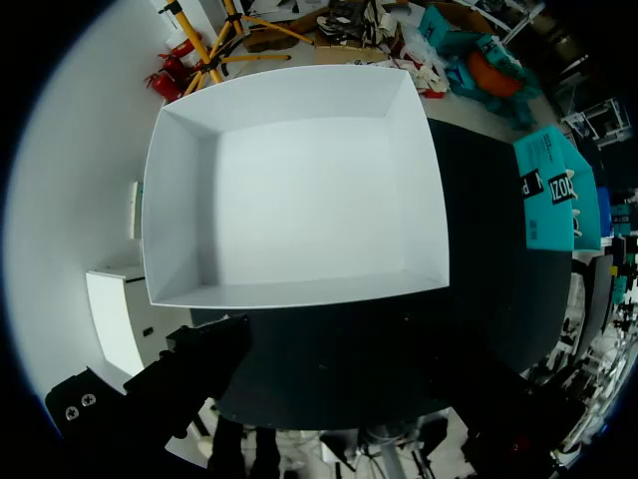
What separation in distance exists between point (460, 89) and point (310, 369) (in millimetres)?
1897

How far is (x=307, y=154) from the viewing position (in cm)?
33.9

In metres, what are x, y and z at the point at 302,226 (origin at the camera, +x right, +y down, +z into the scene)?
(-0.035, -0.031, 0.340)

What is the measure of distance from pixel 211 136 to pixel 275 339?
1.340ft

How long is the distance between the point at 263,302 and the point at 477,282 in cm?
40.1

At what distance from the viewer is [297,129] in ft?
1.108

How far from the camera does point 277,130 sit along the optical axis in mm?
337

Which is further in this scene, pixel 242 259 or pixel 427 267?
pixel 242 259

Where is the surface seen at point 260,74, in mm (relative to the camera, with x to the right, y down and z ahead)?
(-84, -225, 201)

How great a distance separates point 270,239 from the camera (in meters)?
0.340

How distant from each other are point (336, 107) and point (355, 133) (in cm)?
6.0

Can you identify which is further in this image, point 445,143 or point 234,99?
point 445,143

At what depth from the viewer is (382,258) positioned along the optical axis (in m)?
0.342

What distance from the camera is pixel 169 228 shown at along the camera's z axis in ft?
0.849

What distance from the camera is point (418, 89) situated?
3.305 feet

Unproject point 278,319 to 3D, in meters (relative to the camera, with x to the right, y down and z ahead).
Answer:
(-0.079, 0.129, 0.343)

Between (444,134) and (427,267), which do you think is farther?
(444,134)

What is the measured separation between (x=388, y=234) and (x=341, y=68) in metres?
0.268

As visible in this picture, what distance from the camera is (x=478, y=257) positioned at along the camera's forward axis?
34.5cm

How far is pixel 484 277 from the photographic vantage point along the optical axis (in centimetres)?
34.6

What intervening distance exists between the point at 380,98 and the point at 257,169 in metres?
0.242
